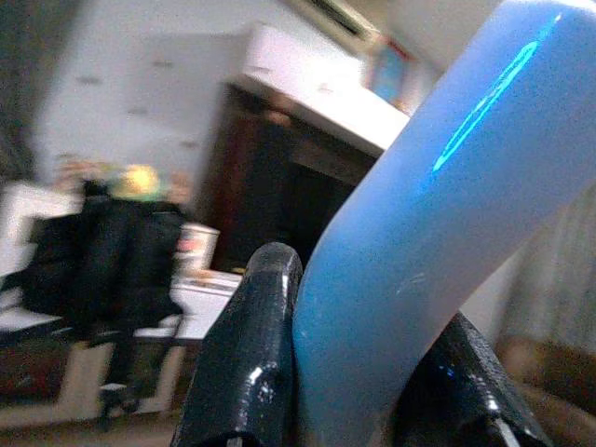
- Compute the depth of the spot at column 534, row 224 in camera coordinates. (Unit: cm) Leave out the unit.
= 6.2
- Judge whether the spot at column 372, row 214 lies more than 2 centimetres away from the camera.
= yes
- I'd like the distance from the camera to the spot at column 449, row 80. (Unit: cm) Leave out the unit.
= 6.3
- Please identify which of the spot at column 368, row 337 and the spot at column 83, row 213 is nearest the camera.
= spot at column 368, row 337
- What's the range from the camera to the spot at column 358, row 424 in cm? Leave out the unit.
= 6.2
- Depth estimate for the spot at column 294, row 394, please. (Unit: cm) Leave out the unit.
= 6.0
